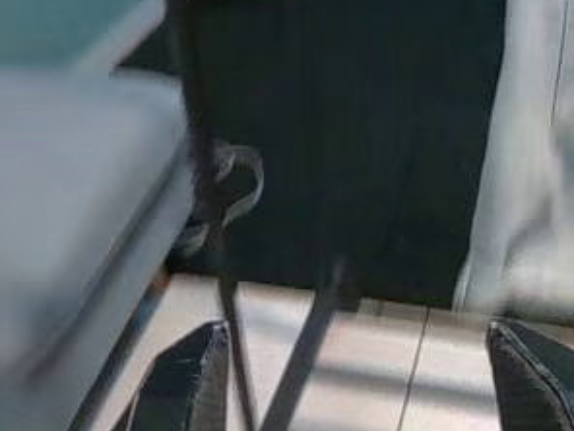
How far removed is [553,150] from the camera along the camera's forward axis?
38.0cm

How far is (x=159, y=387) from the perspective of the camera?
0.091m

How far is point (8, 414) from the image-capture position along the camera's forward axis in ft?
2.746

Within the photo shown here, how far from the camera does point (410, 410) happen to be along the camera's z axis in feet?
3.397

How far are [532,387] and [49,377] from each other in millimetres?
809

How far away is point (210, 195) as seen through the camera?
24.45 inches

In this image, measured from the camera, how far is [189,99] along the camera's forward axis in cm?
57.5

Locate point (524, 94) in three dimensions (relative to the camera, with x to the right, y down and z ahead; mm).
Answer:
(106, -54, 352)

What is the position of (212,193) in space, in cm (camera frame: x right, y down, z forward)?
(-5.9, -1.8, 62.1)

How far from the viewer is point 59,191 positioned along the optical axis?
2.931 feet

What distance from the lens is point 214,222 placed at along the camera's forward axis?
2.104 ft

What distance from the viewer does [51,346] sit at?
2.645 ft

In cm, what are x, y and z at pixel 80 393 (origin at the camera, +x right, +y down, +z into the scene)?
(-24.2, 20.8, 91.5)
